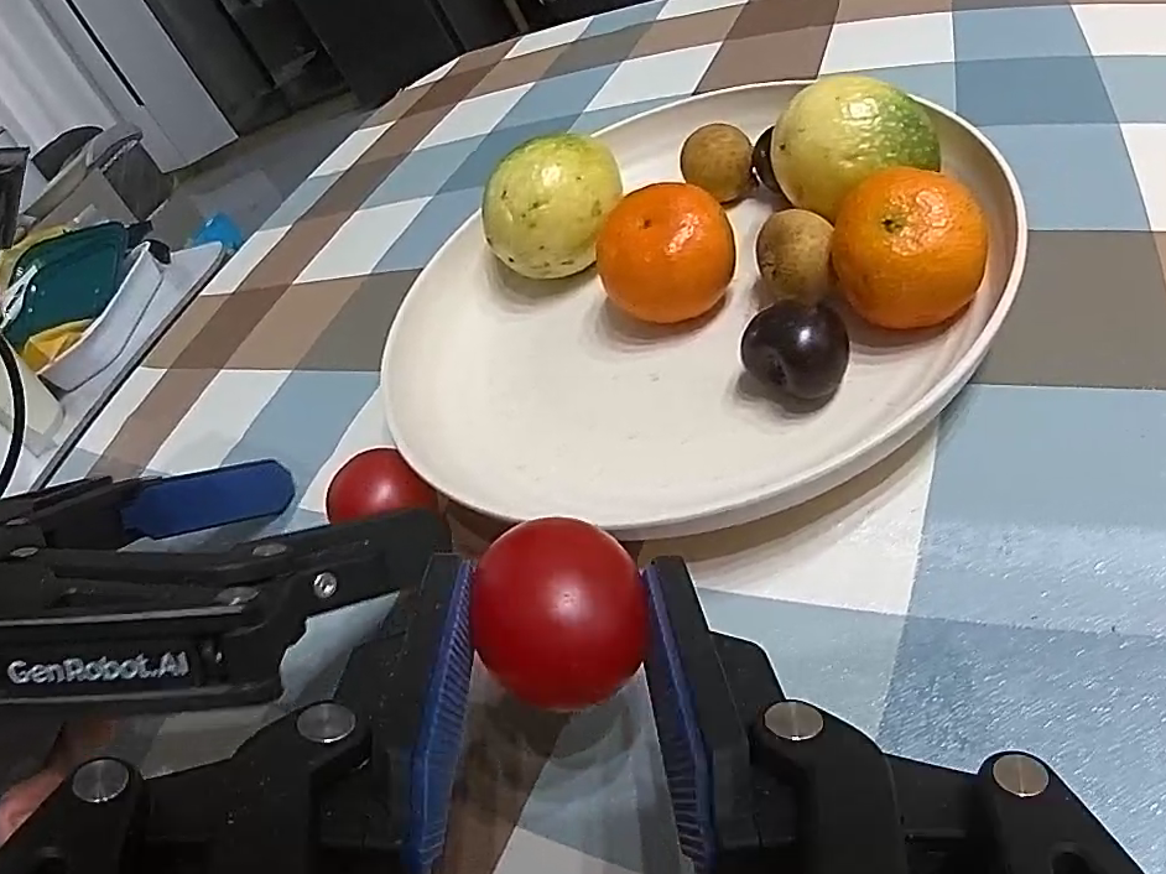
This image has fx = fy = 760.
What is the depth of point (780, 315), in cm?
17.8
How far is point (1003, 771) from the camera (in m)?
0.064
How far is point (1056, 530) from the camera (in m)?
0.134
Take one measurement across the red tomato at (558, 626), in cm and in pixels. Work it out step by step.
True span ≈ 3.0 cm
Endpoints: (558, 519), (558, 709)
Apparent span = 709 - 519 = 190 px
